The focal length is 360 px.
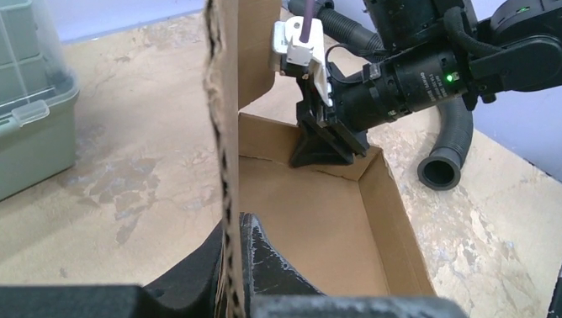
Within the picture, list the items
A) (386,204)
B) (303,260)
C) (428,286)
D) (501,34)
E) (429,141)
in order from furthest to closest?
1. (429,141)
2. (386,204)
3. (303,260)
4. (428,286)
5. (501,34)

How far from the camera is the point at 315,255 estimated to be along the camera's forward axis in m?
0.381

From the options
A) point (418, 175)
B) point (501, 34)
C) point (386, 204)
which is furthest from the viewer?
point (418, 175)

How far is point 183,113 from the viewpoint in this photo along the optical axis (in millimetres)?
495

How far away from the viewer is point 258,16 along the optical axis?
1.019 feet

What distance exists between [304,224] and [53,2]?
19.43 inches

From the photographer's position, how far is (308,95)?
1.112ft

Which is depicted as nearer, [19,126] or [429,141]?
[19,126]

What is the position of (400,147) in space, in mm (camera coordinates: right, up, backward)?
(180, 17, -565)

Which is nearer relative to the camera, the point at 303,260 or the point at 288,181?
the point at 303,260

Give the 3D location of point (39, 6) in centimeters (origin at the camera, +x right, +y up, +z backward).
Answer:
(-18.2, 11.5, -26.0)

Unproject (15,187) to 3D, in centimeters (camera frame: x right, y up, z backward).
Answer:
(-26.0, -2.8, -33.7)

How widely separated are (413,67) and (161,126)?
12.27 inches

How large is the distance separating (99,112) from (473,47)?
0.418 metres

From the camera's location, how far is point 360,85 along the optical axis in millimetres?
344

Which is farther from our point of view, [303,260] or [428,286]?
[303,260]

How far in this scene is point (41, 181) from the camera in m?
0.366

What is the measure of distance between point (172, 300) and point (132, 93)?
48.2 centimetres

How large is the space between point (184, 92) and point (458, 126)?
16.36 inches

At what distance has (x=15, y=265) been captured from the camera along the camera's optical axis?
1.006 ft

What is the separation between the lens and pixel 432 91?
1.007 feet

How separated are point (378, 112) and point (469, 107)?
0.241ft

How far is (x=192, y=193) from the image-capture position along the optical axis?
0.409 metres
